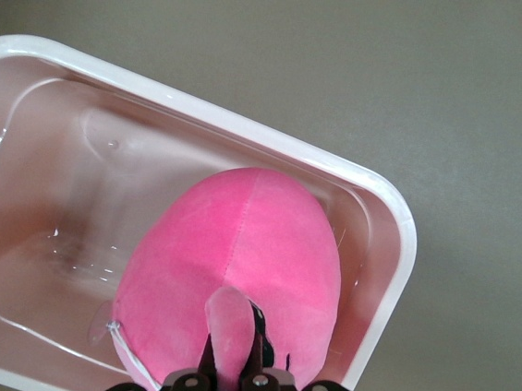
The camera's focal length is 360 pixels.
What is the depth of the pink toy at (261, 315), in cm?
21.2
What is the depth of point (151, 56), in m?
0.354
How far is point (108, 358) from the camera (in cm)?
30.7
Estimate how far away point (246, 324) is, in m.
0.143
